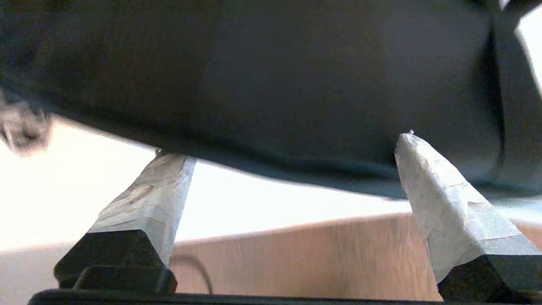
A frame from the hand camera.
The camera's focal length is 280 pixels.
Query: Distance between the surface at x=111, y=151 and the surface at x=114, y=164 please
Result: 0.025 meters.
Query: Guess how far the surface at x=377, y=286 is from the lens.
Result: 0.821 meters.
Query: How far is the surface at x=337, y=223 away from the surface at x=373, y=242?
Result: 0.129 meters.
Query: Less than 0.3 meters from the camera: is that where the surface at x=324, y=288 is?
Result: No.
Query: Measure the straight-line distance from the surface at x=324, y=288 to the surface at x=377, y=286.
Result: 0.169 meters.
Query: Looking at this photo, what's the depth of the surface at x=355, y=259?
Result: 0.818 meters.
Query: The surface at x=337, y=223 is how far from the camera?
Result: 0.821 meters.
Query: Can you tell if the surface at x=111, y=151 is more than 0.3 meters away from the camera?
Result: Yes.
